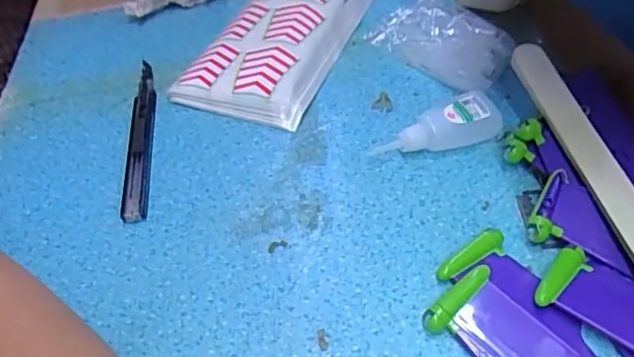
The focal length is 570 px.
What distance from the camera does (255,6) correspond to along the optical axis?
474 millimetres

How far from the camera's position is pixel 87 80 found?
1.470 feet

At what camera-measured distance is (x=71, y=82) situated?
0.449 m

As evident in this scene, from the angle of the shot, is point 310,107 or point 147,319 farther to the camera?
point 310,107

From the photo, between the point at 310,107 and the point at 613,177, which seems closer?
the point at 613,177

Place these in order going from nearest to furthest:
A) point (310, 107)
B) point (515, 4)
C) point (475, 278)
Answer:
point (475, 278) → point (310, 107) → point (515, 4)

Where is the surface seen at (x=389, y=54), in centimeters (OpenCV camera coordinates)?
(5.6, -9.6, 43.9)

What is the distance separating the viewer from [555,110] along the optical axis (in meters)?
0.342

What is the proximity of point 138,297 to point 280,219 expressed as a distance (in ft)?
0.301

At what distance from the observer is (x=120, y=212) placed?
1.167ft

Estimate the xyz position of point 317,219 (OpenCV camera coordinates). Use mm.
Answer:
(0, 25, 347)

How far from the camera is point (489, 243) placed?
31.4 centimetres

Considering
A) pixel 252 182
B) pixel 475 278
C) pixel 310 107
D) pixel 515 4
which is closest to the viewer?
pixel 475 278

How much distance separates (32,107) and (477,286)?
0.351 metres

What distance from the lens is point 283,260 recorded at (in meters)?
0.328

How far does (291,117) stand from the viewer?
395mm

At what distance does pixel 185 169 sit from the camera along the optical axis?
380mm

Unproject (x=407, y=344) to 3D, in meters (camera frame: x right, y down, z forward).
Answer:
(0.046, 0.084, 0.289)

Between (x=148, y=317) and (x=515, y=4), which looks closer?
(x=148, y=317)

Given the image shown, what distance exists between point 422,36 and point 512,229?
0.178 meters

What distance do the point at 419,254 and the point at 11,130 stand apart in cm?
30.8

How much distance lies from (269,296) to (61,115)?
0.229m

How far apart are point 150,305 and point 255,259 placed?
2.46 inches
